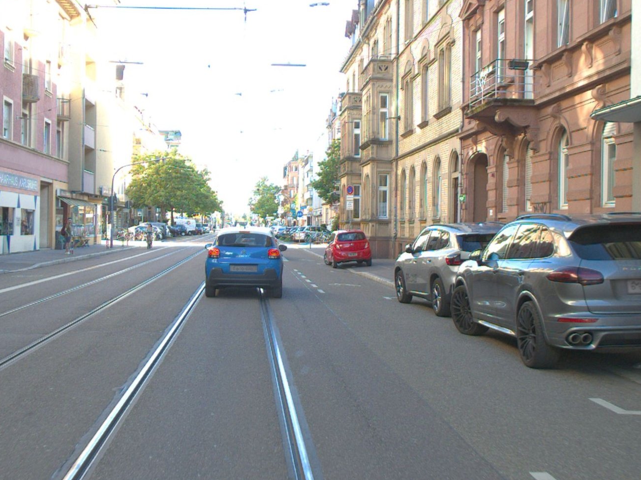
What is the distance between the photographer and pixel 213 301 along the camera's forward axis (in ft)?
53.7

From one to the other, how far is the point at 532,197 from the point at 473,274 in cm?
925

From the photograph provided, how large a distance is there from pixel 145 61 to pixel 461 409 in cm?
3294

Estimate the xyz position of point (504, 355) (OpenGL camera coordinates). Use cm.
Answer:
(228, -137, -1014)

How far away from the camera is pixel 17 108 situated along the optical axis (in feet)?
120

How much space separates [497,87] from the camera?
64.0 feet

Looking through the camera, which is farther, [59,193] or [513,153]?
[59,193]

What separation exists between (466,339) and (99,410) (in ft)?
20.5

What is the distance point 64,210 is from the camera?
46.9 m

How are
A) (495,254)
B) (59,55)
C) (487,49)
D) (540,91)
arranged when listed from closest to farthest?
(495,254), (540,91), (487,49), (59,55)

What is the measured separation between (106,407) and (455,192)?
22944 millimetres

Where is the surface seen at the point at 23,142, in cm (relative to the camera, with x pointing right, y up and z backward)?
(-1490, 467, -3915)

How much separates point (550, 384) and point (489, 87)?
55.1 ft

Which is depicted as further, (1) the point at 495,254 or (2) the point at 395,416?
(1) the point at 495,254

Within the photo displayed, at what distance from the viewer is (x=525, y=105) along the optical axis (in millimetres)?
19648

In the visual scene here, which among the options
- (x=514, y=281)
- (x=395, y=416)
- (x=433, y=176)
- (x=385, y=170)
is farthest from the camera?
(x=385, y=170)

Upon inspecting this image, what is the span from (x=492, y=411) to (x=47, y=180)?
39.1 metres

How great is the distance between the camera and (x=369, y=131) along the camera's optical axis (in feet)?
131

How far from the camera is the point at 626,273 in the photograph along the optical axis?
8581 mm

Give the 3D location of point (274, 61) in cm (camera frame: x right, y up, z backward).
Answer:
(-219, 801, -3747)

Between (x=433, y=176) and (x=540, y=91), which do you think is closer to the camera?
(x=540, y=91)

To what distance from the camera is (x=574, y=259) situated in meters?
8.82

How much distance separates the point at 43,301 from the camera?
622 inches
